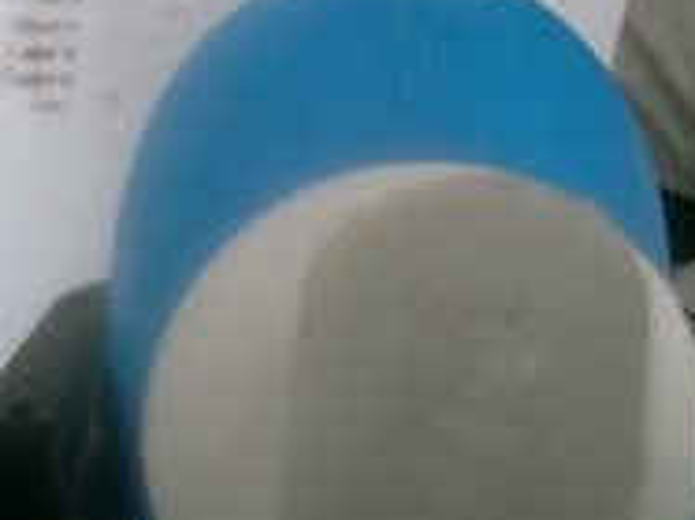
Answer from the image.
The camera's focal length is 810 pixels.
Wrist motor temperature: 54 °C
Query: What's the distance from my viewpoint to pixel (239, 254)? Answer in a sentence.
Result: Seen from the camera, pixel (239, 254) lies at a depth of 6.3cm.
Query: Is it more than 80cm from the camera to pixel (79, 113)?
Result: No
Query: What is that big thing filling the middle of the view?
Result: It's a smooth, rounded blue object with a whitish front that has a grey patch on it, but I can't say for certain what it is.
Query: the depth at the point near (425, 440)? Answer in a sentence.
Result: The point near (425, 440) has a depth from the camera of 6.0cm.
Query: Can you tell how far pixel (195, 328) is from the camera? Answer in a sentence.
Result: In camera coordinates, pixel (195, 328) has a depth of 6.3cm.
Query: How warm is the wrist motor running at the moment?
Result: The wrist motor is reading 54 °C.
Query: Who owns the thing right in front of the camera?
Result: Can't tell from the photo.
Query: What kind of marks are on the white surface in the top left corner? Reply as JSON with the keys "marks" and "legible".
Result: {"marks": "blurry dark lines that look like writing", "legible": false}
